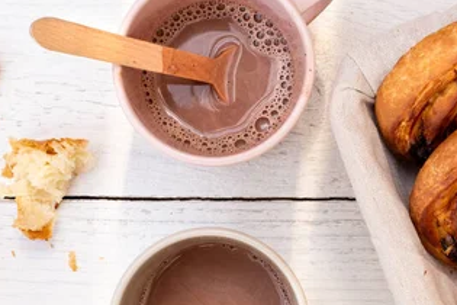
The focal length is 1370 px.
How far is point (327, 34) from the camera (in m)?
0.675
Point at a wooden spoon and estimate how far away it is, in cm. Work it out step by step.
Position in the image: (135, 53)
Endpoints: (31, 28), (229, 76)
Apparent size = √((229 - 31)² + (76 - 28)²) = 204 px
Physical size ≈ 8.9 cm
Distance = focal length × physical size / apparent size = 1370 × 8.9 / 204 = 59.8 cm
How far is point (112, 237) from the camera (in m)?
0.678
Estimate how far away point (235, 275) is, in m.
0.631
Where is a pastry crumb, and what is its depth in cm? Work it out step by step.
Position in the image: (41, 180)
Endpoints: (19, 228), (60, 138)
Apparent size = √((60 - 19)² + (228 - 138)²) = 99 px
Physical size ≈ 4.8 cm
Distance = focal length × physical size / apparent size = 1370 × 4.8 / 99 = 66.4 cm
